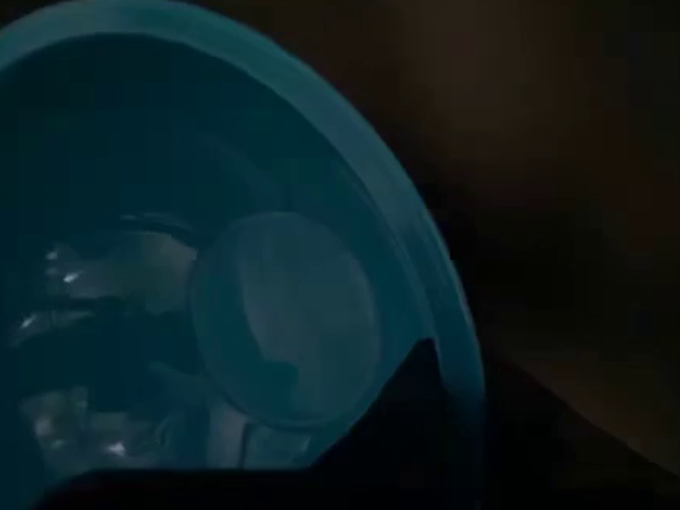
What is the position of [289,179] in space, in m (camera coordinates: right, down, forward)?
(-0.012, -0.019, 0.132)

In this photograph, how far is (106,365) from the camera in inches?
6.39

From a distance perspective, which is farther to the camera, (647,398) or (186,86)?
(647,398)

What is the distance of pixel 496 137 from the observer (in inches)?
5.98

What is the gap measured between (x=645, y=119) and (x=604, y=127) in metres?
0.011

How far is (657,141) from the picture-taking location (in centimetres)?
13.5

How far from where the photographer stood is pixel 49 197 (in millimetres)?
147

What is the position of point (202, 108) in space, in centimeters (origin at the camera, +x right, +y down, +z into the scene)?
(-3.1, -3.4, 12.3)

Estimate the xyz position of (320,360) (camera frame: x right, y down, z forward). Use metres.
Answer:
(-0.005, 0.029, 0.142)

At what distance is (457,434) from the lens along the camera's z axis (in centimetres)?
8.5

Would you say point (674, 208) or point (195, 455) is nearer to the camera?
point (674, 208)

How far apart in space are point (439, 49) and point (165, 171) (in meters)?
0.087

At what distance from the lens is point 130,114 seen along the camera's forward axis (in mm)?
127

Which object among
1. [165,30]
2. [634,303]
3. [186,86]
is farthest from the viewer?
[634,303]

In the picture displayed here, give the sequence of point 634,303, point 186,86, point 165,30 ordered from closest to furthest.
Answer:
point 165,30 → point 186,86 → point 634,303

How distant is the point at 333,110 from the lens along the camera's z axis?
86 mm

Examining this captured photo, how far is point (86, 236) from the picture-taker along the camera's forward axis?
155 mm

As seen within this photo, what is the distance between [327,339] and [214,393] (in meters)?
0.043

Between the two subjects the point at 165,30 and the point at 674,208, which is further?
the point at 674,208

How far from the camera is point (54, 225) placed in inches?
5.98

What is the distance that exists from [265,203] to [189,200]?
0.85 inches

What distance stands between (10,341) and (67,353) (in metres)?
0.014

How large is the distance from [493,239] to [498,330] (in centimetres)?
2.9
